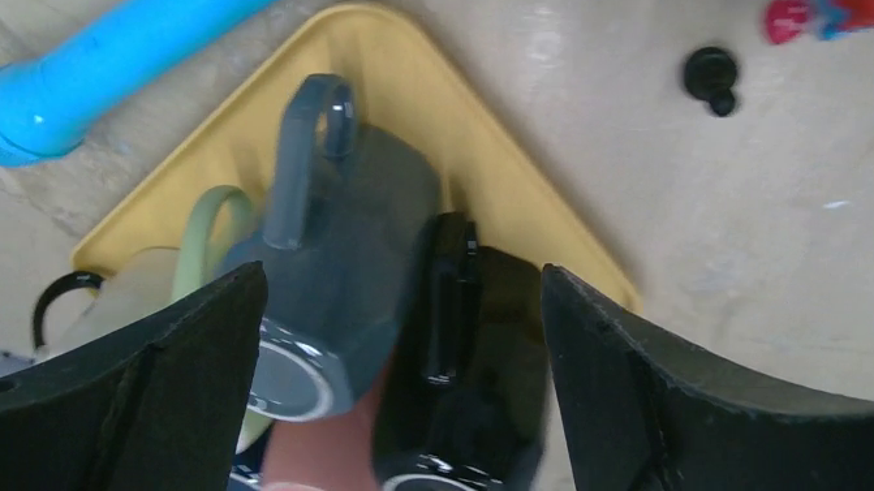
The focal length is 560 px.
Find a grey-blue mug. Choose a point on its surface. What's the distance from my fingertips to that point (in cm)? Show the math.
Where the fingertips would meet: pixel (403, 275), depth ≈ 14.8 cm
Grey-blue mug: pixel (338, 242), depth ≈ 20.8 cm
Ahead = object depth − fingertip depth = 20.8 − 14.8 = 6.0 cm
Right of the fingertips ≈ -2.7 cm
Down from the fingertips ≈ -0.2 cm
Straight-line distance = √(ahead² + right² + down²) = √(6.0² + (-2.7)² + (-0.2)²) = 6.6 cm
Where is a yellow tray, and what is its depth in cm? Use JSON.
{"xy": [361, 42], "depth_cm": 23.8}
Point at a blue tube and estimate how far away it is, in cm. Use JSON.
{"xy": [39, 100], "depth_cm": 24.8}
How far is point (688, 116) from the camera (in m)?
0.227
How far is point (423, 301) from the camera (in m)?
0.236
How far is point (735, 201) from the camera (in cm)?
24.3
